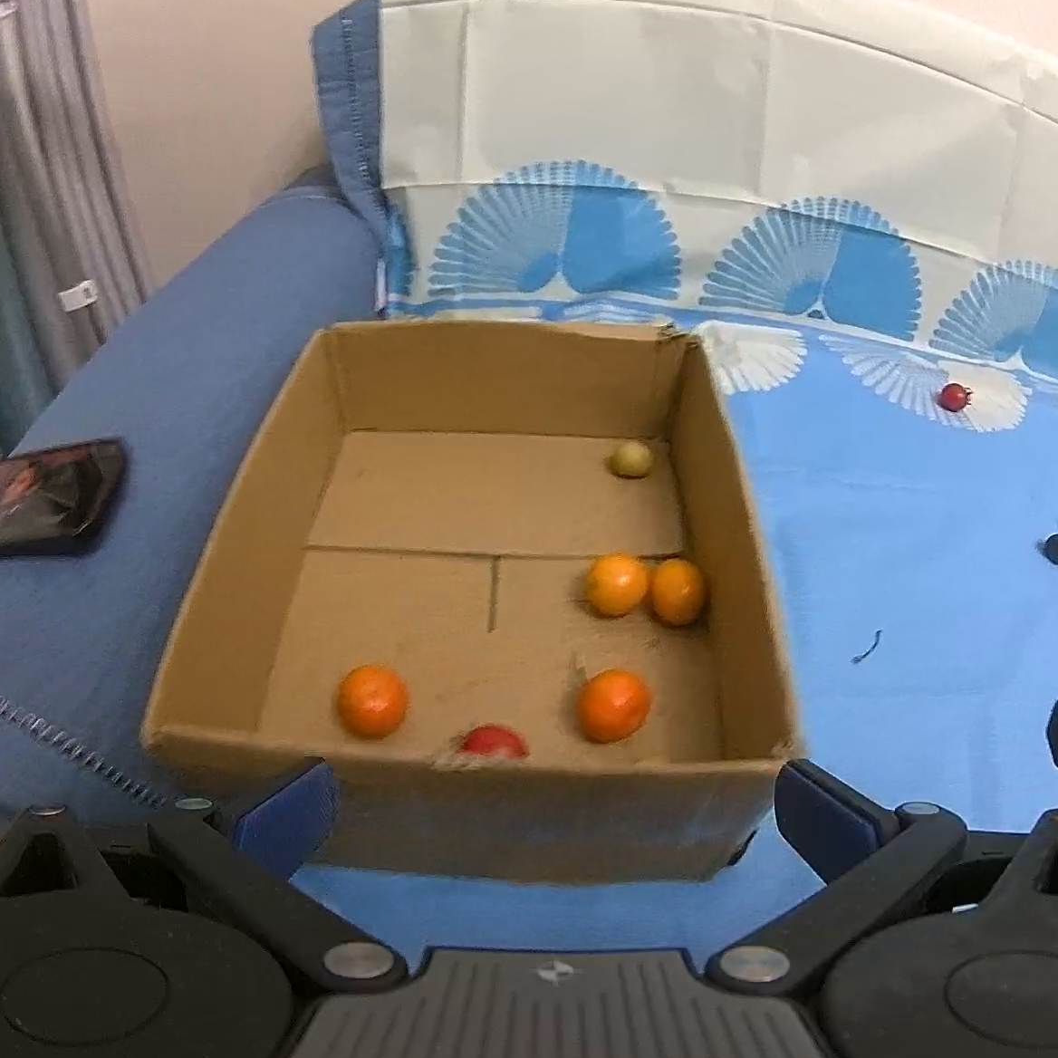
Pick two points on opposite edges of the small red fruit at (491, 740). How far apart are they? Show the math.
True span ≈ 3.2 cm
Endpoints: (464, 737), (525, 744)
Span in pixels = √((525 − 464)² + (744 − 737)²) = 61 px
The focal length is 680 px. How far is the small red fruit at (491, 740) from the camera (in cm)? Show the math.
Distance = focal length × true span ÷ span in pixels = 680 × 3.2 ÷ 61 = 35.7 cm
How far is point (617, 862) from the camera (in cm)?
32.2
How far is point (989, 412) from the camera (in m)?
0.628
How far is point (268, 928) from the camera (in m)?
0.063
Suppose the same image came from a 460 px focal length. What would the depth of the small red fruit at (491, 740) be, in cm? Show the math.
Distance = focal length × true span ÷ span in pixels = 460 × 3.2 ÷ 61 = 24.1 cm
